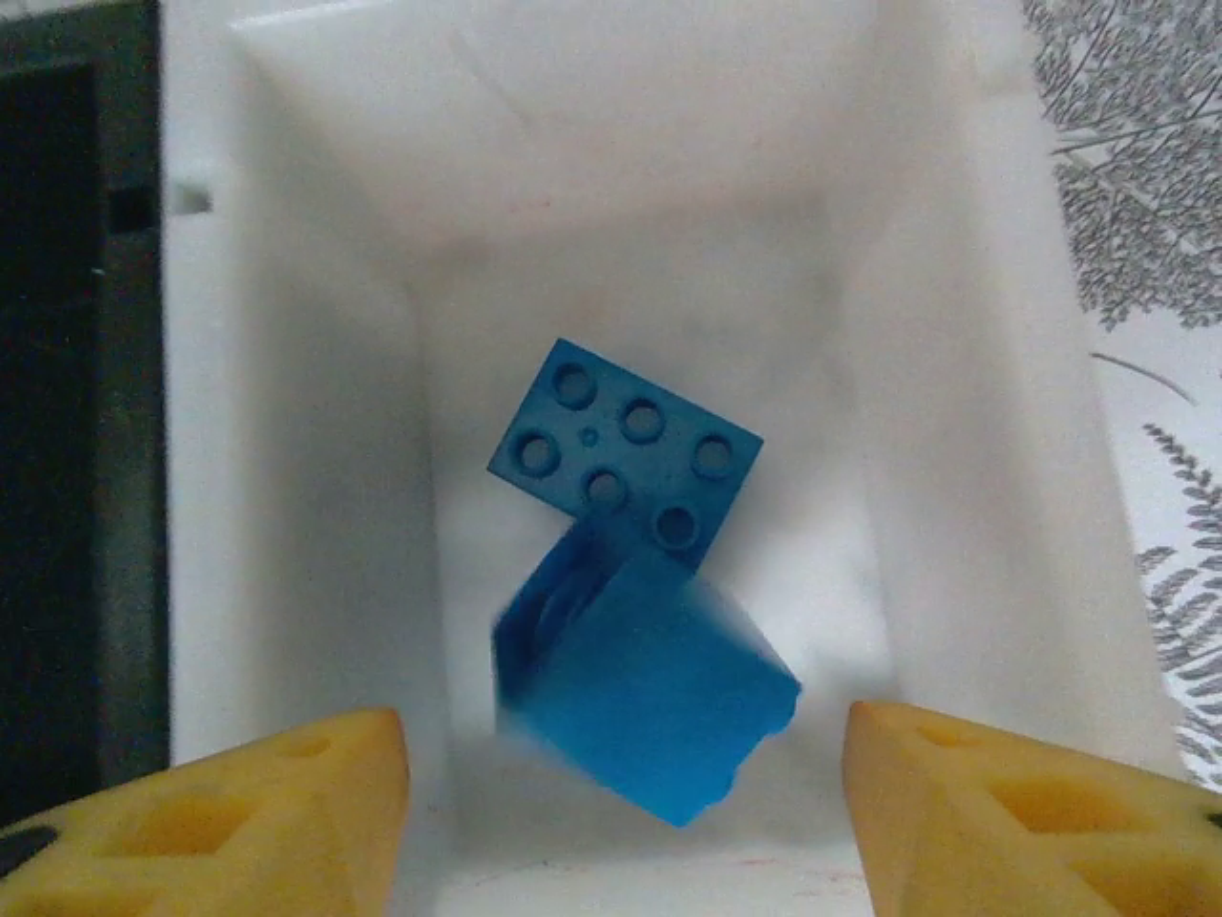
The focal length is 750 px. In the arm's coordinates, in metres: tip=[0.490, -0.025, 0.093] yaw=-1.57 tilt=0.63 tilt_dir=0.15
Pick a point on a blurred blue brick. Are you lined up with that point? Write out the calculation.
Blurred blue brick: at (638, 709)
Spot straight below the gripper: (643, 710)
Error right in the picture ≈ -0.001 m
Error up in the picture ≈ 0.000 m
Picture right, in the arm's axes = (cos(yaw), sin(yaw)) = (cos(-1.57), sin(-1.57)) = (0.001, -1.000)
Picture up, in the arm's axes = (-sin(yaw), cos(yaw)) = (1.000, 0.001)
Move = error right × picture right + error up × picture up = -0.001 × (0.001, -1.000) + 0.000 × (1.000, 0.001) = (0.000, 0.001) m
New position = tip + move = (0.490, -0.025) + (0.000, 0.001) = (0.490, -0.024) m
Length of the move = √(0.000² + 0.001²) = 0.001 m
Lined up (within 0.02 m)? 0.001 < 0.02, so yes
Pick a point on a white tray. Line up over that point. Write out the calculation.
White tray: at (287, 478)
Spot straight below the gripper: (643, 710)
Error right in the picture ≈ -0.052 m
Error up in the picture ≈ 0.036 m
Picture right, in the arm's axes = (cos(yaw), sin(yaw)) = (cos(-1.57), sin(-1.57)) = (0.001, -1.000)
Picture up, in the arm's axes = (-sin(yaw), cos(yaw)) = (1.000, 0.001)
Move = error right × picture right + error up × picture up = -0.052 × (0.001, -1.000) + 0.036 × (1.000, 0.001) = (0.036, 0.052) m
New position = tip + move = (0.490, -0.025) + (0.036, 0.052) = (0.526, 0.027) m
Length of the move = √(0.036² + 0.052²) = 0.063 m
Already lined up (within 0.02 m)? 0.063 ≥ 0.02, so no
